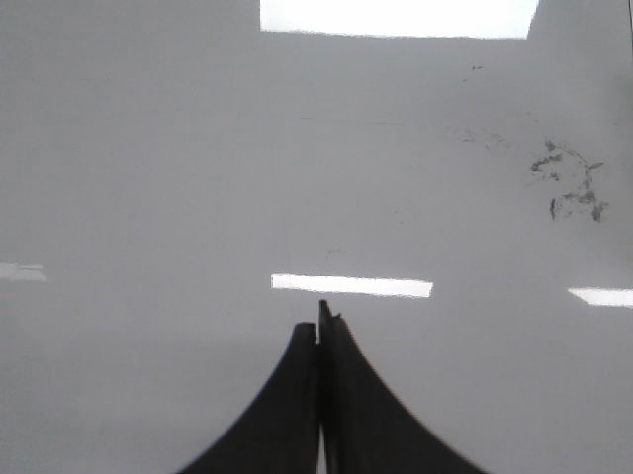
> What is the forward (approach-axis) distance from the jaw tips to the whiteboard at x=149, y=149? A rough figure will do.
0.26 m
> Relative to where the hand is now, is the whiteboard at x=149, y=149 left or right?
left
